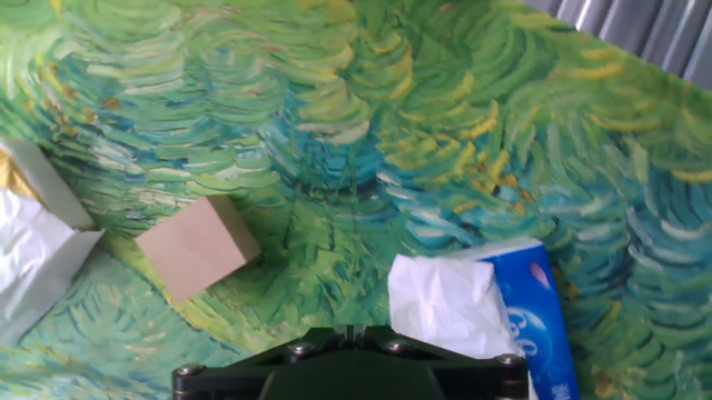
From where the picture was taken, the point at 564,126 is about 42.6cm away.
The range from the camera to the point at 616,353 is 42.8cm.
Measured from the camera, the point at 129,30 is 42.6cm away.
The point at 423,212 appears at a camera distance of 42.8cm.
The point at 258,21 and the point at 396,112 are 14.0cm apart.
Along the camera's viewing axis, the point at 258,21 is 42.6cm out.
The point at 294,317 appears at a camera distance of 43.0cm.
